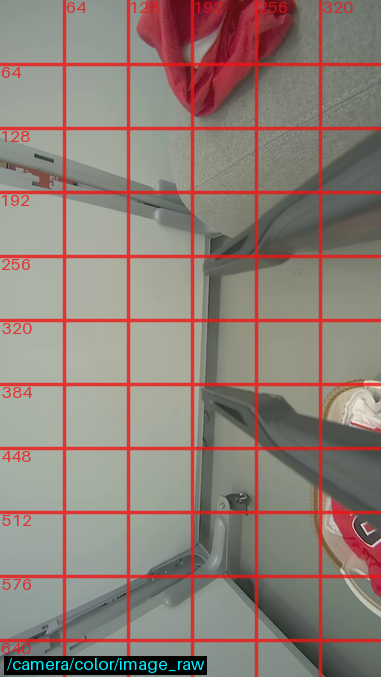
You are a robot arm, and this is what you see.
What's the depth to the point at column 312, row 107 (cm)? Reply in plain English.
Looks like 23.6 cm.
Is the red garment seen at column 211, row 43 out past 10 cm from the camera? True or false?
True.
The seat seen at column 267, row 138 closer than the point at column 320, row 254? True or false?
True.
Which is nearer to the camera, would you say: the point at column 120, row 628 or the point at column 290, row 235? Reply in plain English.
The point at column 290, row 235 is in front.
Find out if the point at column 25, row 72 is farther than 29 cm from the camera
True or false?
True.
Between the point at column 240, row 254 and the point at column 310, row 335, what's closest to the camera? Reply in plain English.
The point at column 240, row 254.
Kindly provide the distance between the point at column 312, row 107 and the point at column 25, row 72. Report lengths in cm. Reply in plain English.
My estimate is 59.4 cm.
